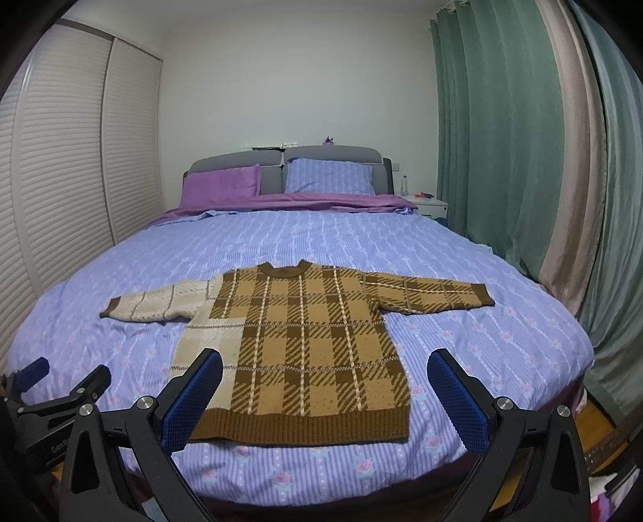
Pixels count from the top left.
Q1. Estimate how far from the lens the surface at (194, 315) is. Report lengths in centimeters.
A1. 44.8cm.

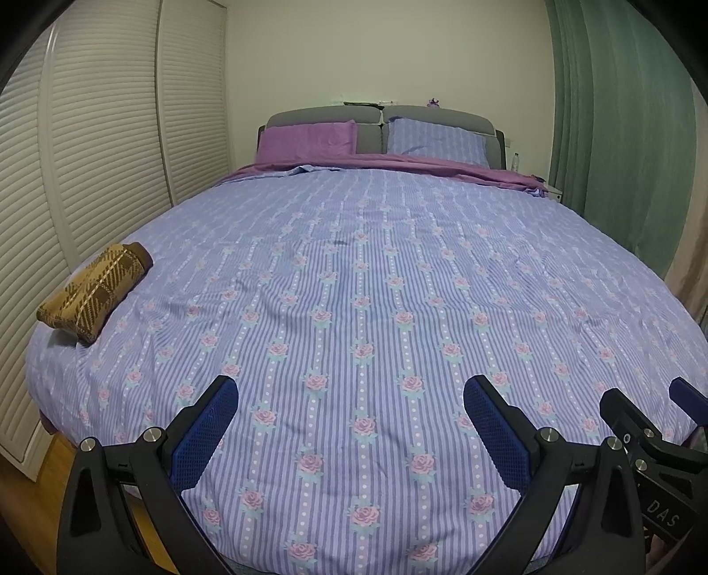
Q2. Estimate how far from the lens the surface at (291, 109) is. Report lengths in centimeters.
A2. 191.4cm.

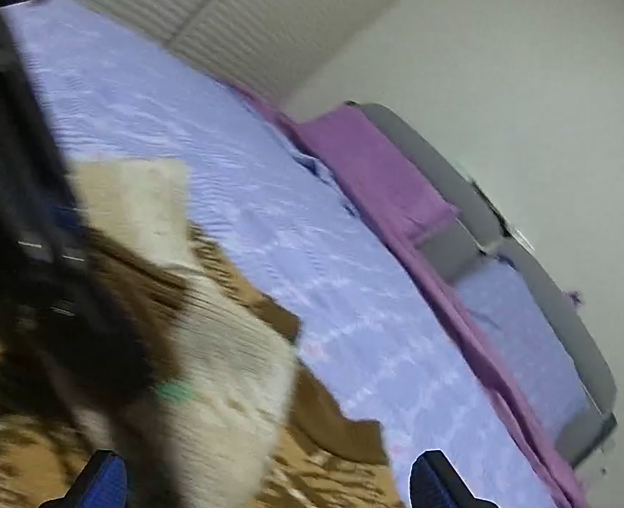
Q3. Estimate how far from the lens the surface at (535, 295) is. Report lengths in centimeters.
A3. 166.6cm.

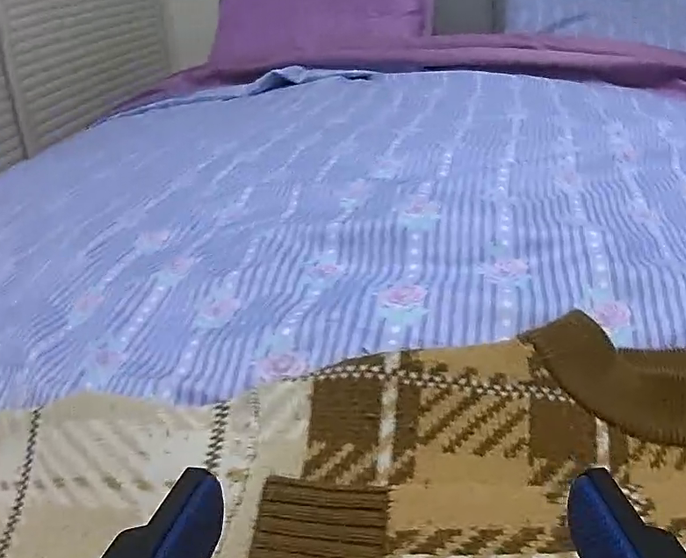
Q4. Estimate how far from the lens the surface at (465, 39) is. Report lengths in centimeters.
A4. 106.5cm.

